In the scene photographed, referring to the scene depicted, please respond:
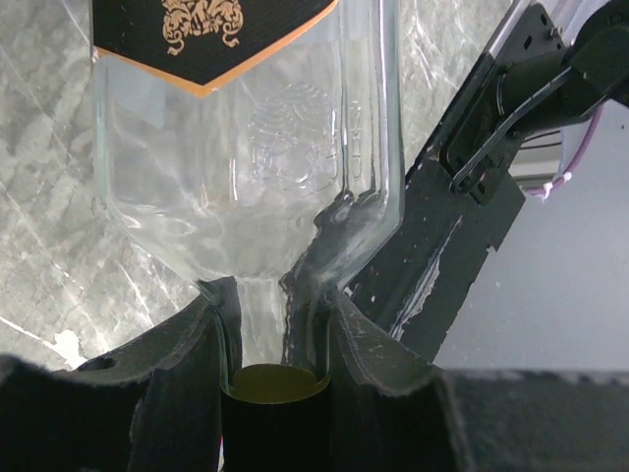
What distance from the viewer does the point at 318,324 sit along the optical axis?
117mm

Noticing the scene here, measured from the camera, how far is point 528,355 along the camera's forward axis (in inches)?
17.23

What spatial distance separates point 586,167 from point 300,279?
0.479 m

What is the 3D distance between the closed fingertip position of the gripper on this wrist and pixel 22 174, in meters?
0.163

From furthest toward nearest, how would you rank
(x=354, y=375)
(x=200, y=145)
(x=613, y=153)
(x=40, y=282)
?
(x=613, y=153) > (x=40, y=282) > (x=200, y=145) > (x=354, y=375)

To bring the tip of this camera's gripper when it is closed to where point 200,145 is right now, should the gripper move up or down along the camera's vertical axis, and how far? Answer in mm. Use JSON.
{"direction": "up", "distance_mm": 42}

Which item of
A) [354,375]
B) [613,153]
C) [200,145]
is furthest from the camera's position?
[613,153]

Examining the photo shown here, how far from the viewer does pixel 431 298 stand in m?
0.361

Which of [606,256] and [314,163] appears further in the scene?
[606,256]

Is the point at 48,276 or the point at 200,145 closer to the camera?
the point at 200,145

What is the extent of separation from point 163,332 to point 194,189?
0.037 m

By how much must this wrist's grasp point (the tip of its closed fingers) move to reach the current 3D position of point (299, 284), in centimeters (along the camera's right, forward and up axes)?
(0.8, -3.2, 0.5)

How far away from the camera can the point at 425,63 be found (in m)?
0.352

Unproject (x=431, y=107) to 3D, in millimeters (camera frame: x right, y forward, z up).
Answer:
(98, 358, 107)

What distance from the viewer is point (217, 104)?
0.105 meters

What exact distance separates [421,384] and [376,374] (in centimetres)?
3.3

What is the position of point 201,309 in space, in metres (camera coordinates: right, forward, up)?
(-0.029, 0.109, -0.019)

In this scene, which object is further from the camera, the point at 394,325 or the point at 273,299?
the point at 394,325

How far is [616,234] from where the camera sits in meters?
0.517

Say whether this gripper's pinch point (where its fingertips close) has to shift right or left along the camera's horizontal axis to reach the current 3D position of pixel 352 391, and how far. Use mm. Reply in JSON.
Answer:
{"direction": "right", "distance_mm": 18}

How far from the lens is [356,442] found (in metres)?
0.063

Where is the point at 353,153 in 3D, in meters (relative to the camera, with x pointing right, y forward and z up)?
(0.010, 0.115, 0.022)

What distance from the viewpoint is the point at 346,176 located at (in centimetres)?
11.5

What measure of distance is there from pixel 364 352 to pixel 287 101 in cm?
6.4

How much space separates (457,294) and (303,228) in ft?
0.976

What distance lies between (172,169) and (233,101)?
0.023 metres

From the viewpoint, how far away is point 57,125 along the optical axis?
0.221m
